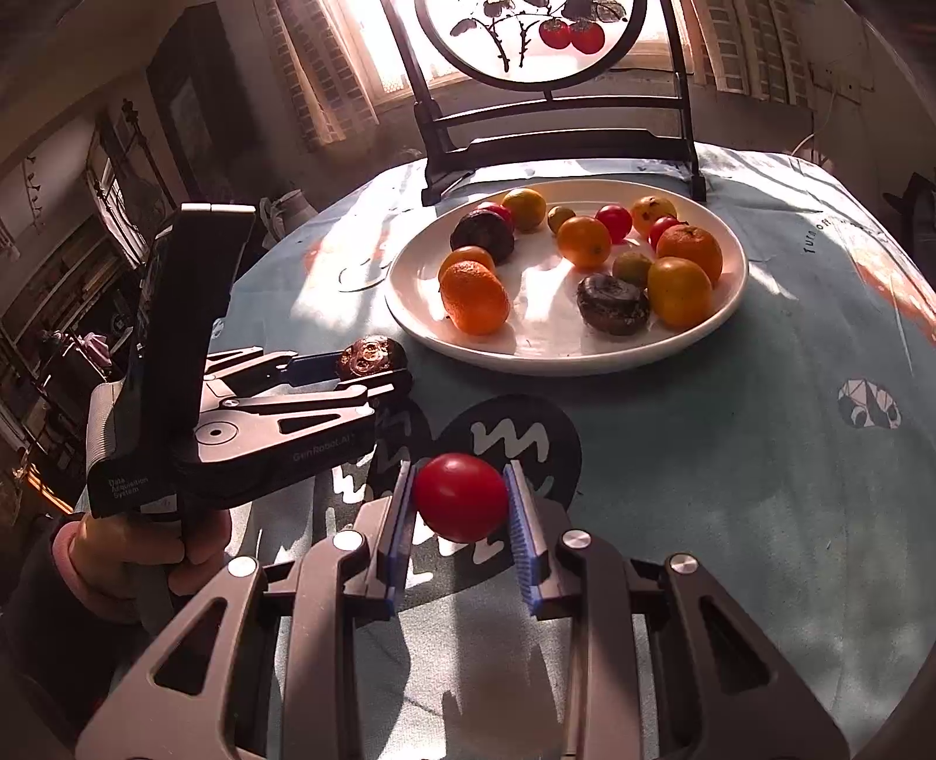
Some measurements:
Suppose a lens blur is added that grows stronger with distance from the camera. Which of the dark fruit seen at <482, 228> or the small round red tomato seen at <460, 494> would be more blurred?
the dark fruit

If a cord tied at the lens exactly reached the dark fruit seen at <482, 228>, would it be too short for the small round red tomato seen at <460, 494>?
no

